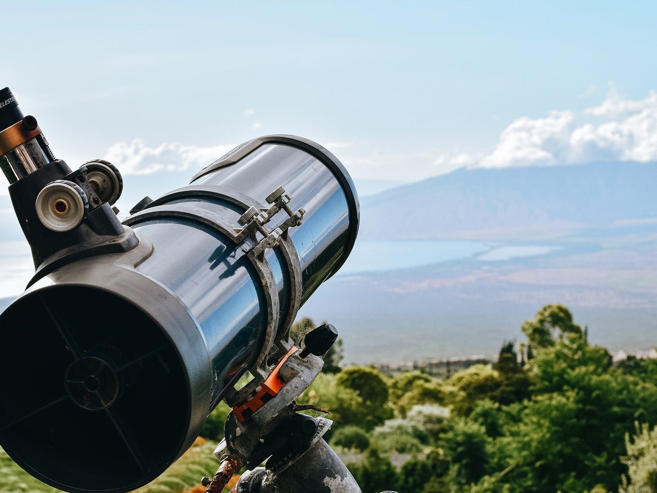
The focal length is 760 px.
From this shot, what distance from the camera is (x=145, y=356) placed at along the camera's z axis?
332cm

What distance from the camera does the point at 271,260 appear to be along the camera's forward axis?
159 inches

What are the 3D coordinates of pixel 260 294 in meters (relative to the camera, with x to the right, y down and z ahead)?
(-0.35, 0.24, 3.86)

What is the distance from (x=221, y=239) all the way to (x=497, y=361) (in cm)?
4443

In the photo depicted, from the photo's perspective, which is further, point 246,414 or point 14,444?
point 246,414

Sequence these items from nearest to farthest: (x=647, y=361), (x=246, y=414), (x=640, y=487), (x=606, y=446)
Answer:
(x=246, y=414)
(x=640, y=487)
(x=606, y=446)
(x=647, y=361)

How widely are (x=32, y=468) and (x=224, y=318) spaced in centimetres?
112

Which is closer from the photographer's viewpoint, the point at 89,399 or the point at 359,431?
the point at 89,399

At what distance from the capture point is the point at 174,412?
3577mm

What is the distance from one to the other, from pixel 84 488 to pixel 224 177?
1956mm

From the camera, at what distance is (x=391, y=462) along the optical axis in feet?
82.0

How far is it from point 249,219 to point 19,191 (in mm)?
1105

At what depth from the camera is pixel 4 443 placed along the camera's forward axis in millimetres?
3452

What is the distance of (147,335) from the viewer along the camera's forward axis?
3470 mm

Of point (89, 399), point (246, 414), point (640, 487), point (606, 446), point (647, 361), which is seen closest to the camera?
point (89, 399)

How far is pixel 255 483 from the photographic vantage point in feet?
14.9

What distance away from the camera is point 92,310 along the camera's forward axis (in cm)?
347

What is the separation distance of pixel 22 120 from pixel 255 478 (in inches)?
96.1

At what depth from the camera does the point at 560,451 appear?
31.0 metres

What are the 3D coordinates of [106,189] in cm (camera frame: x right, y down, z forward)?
(-105, -27, 359)

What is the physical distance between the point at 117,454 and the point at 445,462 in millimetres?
27190

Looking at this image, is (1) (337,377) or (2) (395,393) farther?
(2) (395,393)

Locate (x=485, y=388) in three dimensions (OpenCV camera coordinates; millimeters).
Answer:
(8604, 7739, 41798)
